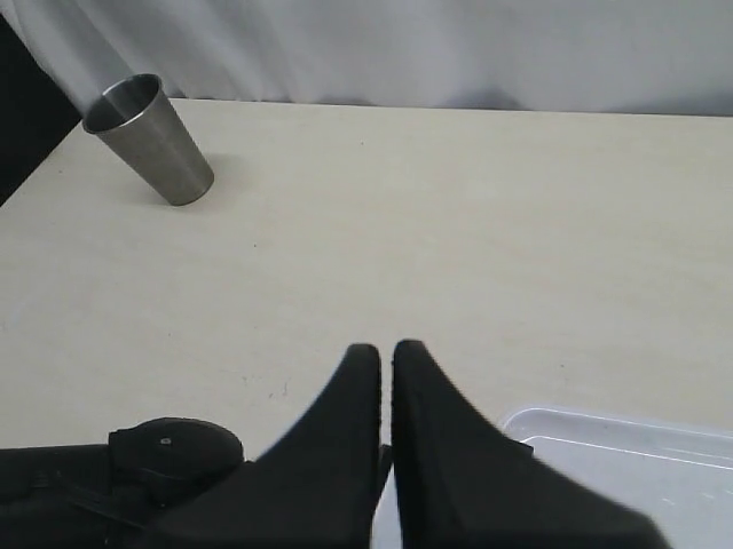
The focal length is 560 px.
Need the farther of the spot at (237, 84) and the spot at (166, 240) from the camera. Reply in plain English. Of the spot at (237, 84) and the spot at (166, 240), the camera is farther from the spot at (237, 84).
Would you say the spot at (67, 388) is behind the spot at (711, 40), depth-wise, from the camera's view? Yes
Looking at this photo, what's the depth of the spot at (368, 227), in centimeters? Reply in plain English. The spot at (368, 227) is at a depth of 54.1 cm.
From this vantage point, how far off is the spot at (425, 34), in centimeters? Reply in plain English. The spot at (425, 34) is at a depth of 55.2 cm.
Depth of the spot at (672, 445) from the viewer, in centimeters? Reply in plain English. The spot at (672, 445) has a depth from the camera of 34.2 cm.
